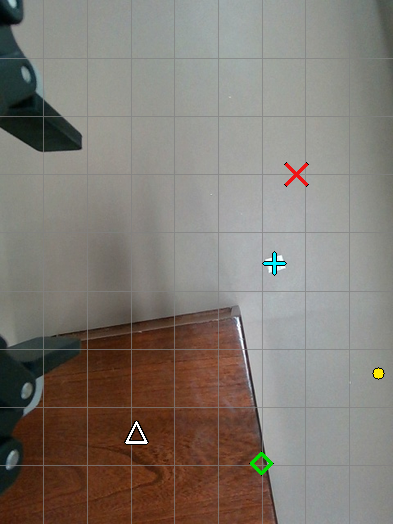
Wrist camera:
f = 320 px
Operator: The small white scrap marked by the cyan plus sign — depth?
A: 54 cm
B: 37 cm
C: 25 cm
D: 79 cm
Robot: A
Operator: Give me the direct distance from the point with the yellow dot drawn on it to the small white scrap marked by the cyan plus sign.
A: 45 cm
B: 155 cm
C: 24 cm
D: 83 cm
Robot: C
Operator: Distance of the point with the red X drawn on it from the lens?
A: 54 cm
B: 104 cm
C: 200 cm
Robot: A
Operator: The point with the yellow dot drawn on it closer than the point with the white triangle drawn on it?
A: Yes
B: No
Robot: B
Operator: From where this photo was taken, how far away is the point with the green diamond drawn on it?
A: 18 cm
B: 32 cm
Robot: B
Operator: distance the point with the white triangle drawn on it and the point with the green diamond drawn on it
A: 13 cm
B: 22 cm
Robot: A
